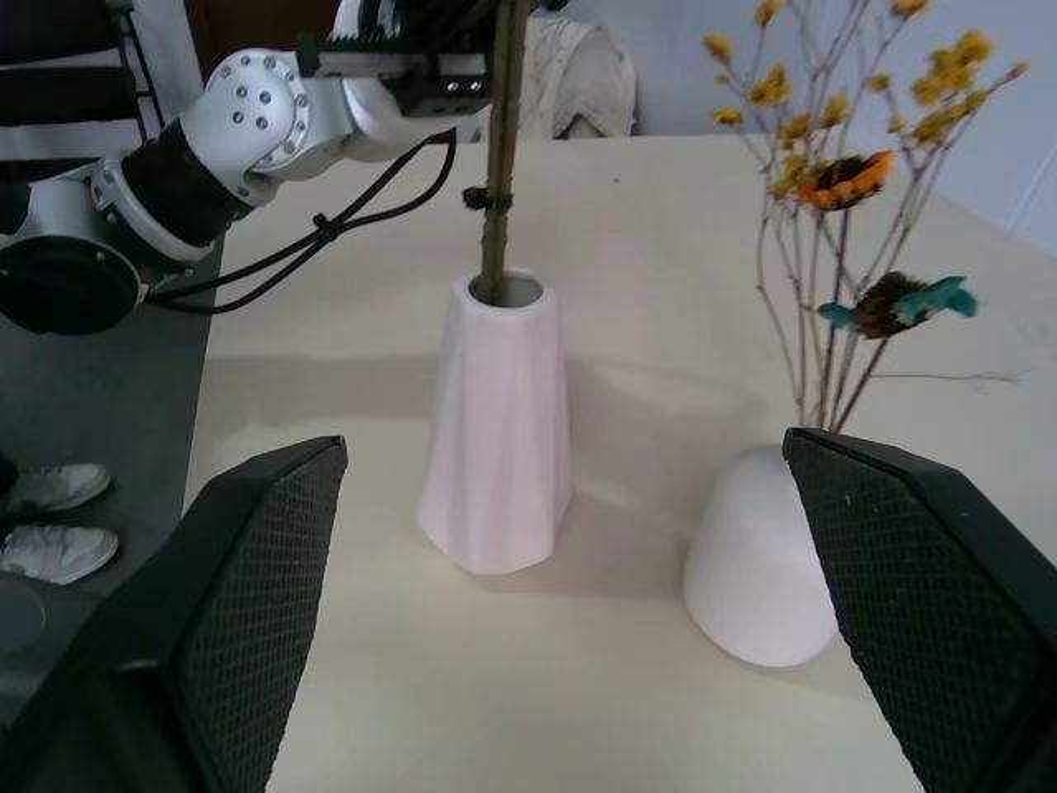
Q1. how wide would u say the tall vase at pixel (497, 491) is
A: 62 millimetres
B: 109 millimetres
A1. A: 62 millimetres

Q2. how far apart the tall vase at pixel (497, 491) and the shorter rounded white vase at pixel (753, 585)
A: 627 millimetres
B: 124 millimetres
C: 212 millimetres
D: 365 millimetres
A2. B: 124 millimetres

